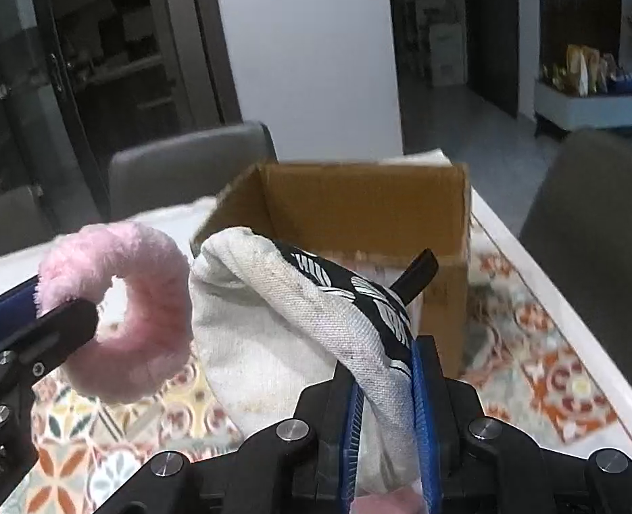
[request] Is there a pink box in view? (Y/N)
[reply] N.
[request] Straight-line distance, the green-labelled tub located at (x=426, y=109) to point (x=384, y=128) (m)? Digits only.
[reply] No green-labelled tub in this image.
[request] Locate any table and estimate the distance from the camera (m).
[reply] (x=547, y=383), 0.33m
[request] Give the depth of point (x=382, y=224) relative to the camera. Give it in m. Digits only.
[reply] 0.43
